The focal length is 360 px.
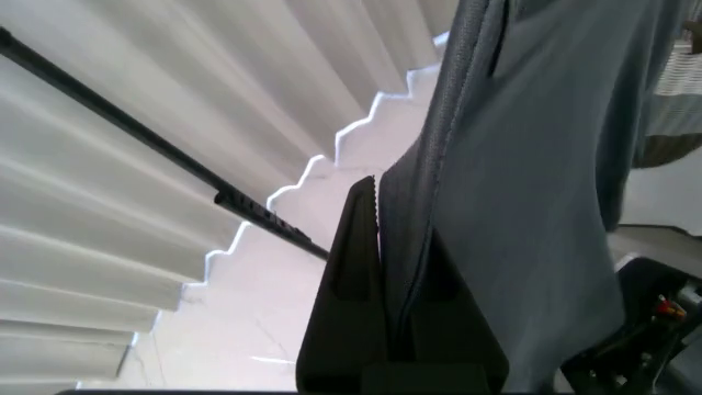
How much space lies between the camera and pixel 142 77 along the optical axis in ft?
3.331

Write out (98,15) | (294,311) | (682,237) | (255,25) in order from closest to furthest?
(682,237), (98,15), (255,25), (294,311)

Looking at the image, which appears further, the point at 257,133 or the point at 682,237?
the point at 257,133

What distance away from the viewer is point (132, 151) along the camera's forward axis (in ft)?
3.692

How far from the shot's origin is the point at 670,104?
76.3cm

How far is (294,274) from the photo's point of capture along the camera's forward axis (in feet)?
4.556

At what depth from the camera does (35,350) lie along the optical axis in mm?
1355

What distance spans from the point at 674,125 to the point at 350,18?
961 mm

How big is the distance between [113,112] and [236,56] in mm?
741

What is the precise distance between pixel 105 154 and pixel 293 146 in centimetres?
64.9

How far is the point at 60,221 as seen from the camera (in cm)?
113.5

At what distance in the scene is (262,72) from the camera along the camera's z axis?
1194 mm

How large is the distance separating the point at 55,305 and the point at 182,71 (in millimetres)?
987

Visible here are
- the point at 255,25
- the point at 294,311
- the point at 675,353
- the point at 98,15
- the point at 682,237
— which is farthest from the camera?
the point at 294,311

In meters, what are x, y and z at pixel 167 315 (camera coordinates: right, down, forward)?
(-0.816, 0.519, 1.593)

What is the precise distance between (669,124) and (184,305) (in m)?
1.770

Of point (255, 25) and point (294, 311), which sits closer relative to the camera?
point (255, 25)

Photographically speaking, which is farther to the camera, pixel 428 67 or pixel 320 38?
pixel 428 67

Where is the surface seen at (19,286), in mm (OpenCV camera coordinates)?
(-1099, 289, 1179)

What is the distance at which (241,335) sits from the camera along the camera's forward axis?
1.381 metres

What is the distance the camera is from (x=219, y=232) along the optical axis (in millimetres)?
1528

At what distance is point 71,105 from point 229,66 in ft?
1.450

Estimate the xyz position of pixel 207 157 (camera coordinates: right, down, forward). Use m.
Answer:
(-0.517, -0.156, 1.304)
